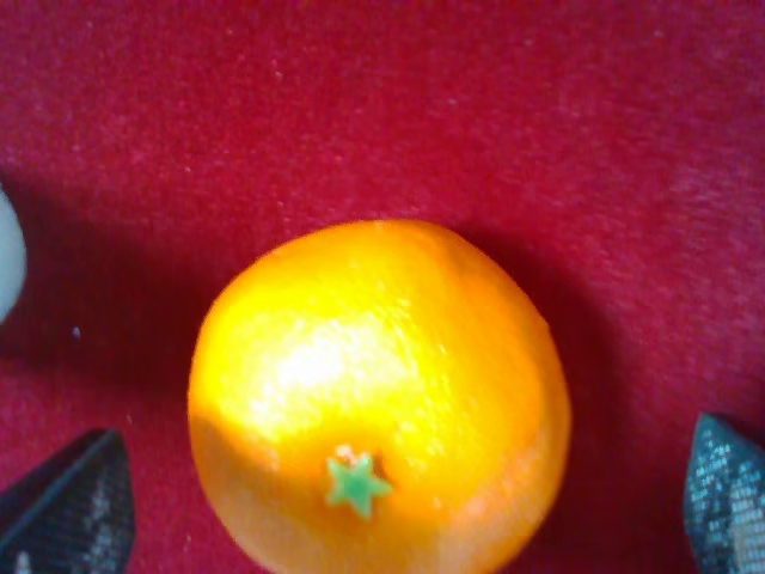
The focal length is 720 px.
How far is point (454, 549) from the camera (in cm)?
12.7
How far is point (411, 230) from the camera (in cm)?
13.7
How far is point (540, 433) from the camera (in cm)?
12.9
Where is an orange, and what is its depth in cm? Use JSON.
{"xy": [380, 411], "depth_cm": 12.1}
